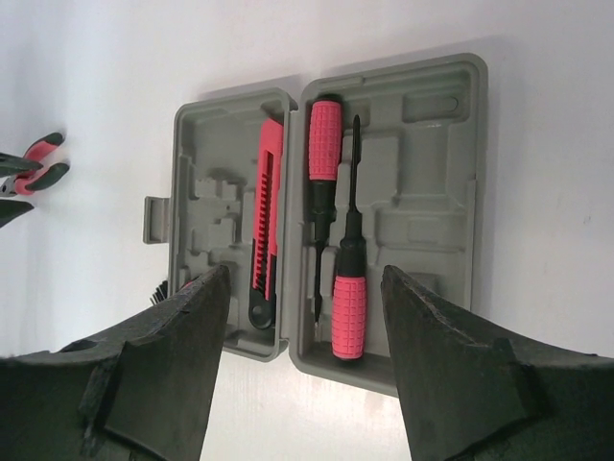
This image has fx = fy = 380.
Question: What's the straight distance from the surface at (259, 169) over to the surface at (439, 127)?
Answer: Approximately 13.3cm.

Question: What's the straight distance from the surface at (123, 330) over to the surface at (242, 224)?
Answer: Approximately 21.4cm.

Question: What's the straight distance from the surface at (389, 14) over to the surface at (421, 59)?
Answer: Approximately 4.2cm.

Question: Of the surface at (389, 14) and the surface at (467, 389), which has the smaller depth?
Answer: The surface at (467, 389) sits closer.

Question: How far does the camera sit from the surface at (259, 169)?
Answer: Its depth is about 28.5cm.

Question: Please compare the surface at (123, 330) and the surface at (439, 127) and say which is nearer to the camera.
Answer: The surface at (123, 330) is in front.

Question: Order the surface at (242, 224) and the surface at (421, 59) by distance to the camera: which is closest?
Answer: Pretty sure it's the surface at (421, 59).

